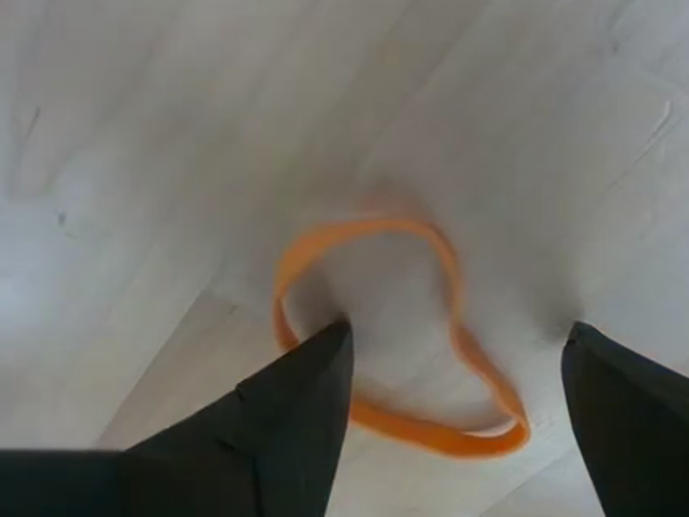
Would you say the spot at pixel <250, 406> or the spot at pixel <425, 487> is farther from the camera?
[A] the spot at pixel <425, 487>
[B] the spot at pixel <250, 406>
[A] the spot at pixel <425, 487>

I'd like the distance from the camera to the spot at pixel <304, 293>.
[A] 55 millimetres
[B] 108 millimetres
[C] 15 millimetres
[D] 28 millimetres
[B] 108 millimetres

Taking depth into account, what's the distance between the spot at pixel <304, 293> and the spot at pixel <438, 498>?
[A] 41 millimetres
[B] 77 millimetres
[B] 77 millimetres

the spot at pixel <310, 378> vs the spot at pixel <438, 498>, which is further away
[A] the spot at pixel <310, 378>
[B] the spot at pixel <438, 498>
[B] the spot at pixel <438, 498>

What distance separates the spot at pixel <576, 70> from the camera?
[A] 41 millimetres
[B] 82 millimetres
[B] 82 millimetres

